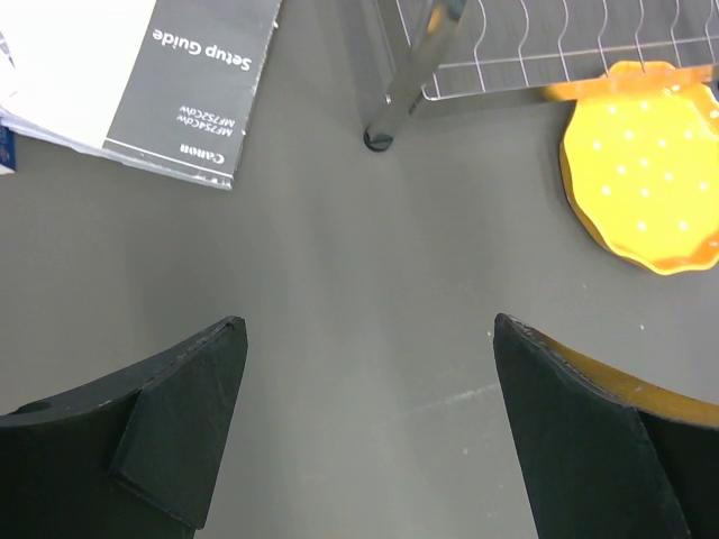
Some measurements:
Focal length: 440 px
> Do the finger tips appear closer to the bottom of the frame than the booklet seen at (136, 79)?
yep
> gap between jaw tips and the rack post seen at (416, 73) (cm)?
17.8 centimetres
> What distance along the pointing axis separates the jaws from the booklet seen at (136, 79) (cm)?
22.0 centimetres
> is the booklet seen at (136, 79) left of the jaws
yep
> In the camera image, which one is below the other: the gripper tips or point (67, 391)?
point (67, 391)
